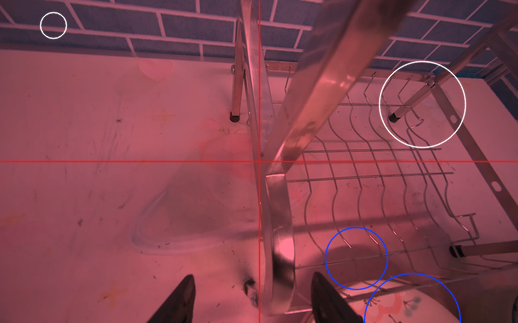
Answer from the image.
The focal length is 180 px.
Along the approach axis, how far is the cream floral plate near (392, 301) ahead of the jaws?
51 mm.
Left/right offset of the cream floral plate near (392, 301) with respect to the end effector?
Right by 148 mm.
